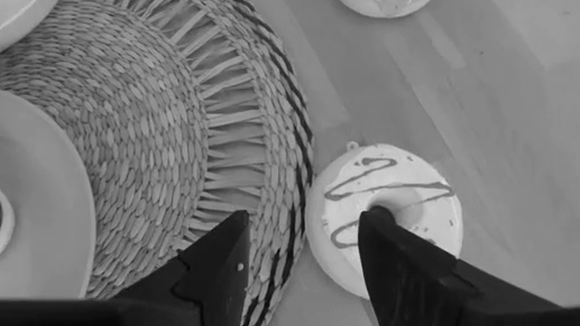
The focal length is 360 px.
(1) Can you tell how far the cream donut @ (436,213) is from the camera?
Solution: I'd estimate 190 millimeters.
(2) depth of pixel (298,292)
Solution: It's roughly 201 millimeters from the lens.
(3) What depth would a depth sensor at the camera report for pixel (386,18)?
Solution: I'd estimate 272 millimeters.
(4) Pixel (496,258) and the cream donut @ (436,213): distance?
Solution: That's roughly 58 millimeters.
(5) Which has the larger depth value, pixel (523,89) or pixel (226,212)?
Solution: The more distant is pixel (523,89).
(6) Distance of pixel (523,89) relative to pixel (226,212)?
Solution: I get 215 millimeters.
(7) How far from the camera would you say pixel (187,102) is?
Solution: Pixel (187,102) sits about 237 millimeters away.
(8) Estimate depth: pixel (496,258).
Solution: Roughly 214 millimeters from the viewpoint.
